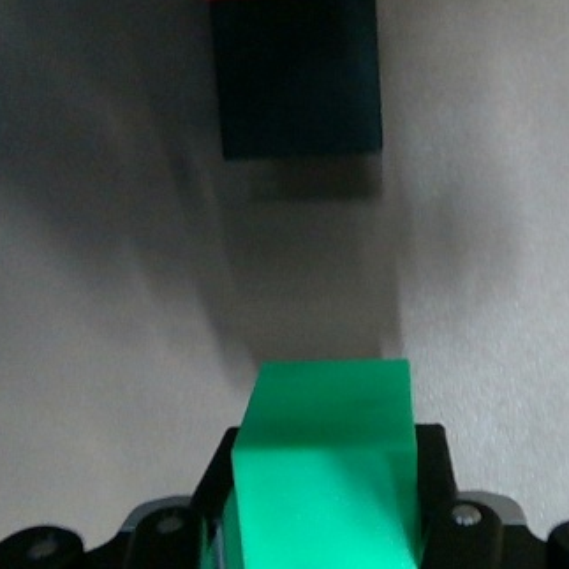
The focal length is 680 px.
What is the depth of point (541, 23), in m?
0.177
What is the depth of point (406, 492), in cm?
12.5
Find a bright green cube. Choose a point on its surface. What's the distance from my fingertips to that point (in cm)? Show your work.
Where the fingertips would meet: pixel (334, 460), depth: about 16.4 cm
Bright green cube: pixel (326, 448), depth: about 12.4 cm
Forward = object depth - fingertip depth = 12.4 - 16.4 = -4.0 cm
Right of the fingertips: about 0.1 cm
Down from the fingertips: about -1.7 cm
Total distance = sqrt(forward^2 + right^2 + down^2) = sqrt((-4.0)^2 + 0.1^2 + (-1.7)^2) = 4.3 cm
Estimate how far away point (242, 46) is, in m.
0.148
